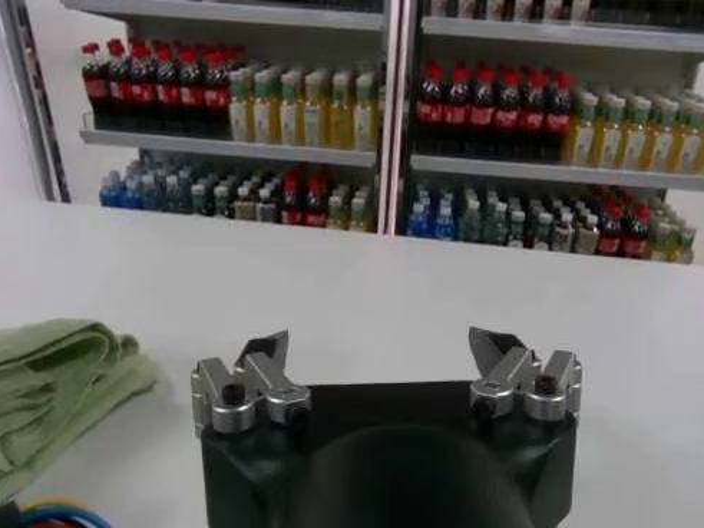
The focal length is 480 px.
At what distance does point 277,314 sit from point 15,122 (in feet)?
7.721

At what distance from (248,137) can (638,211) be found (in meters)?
1.178

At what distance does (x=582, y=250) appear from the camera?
4.482 feet

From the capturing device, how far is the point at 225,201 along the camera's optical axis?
1.521 m

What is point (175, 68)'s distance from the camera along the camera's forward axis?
1.409 metres

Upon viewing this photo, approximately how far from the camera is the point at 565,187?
5.087 feet

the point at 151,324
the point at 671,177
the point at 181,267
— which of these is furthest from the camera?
the point at 671,177

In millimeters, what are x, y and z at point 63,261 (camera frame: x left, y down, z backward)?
(297, -2, -516)

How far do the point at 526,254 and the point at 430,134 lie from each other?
0.869 m

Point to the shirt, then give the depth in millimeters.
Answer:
(12, 395), 302 millimeters

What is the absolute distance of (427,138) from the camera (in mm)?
1368

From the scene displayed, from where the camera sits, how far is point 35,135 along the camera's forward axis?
2229 millimetres

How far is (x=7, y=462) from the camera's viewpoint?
283mm

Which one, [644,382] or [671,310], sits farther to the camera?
[671,310]

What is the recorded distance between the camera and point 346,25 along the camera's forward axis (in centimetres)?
127.4

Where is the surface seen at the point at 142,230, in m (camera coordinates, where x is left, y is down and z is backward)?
(0.252, -0.041, -0.597)

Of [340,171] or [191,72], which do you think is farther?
[340,171]

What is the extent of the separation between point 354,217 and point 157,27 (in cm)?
95.2
